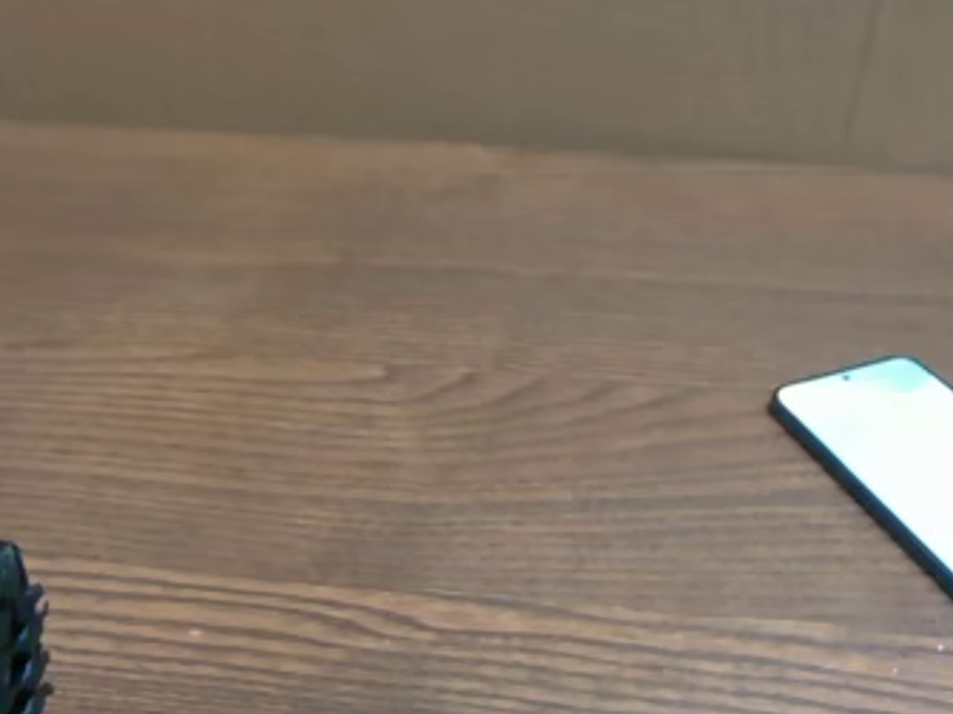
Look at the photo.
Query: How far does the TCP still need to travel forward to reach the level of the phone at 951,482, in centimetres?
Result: About 19.9cm
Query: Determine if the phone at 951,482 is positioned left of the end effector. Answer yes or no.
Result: No
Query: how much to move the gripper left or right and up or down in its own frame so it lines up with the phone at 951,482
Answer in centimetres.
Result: 17.3cm to the right; 14.7cm down
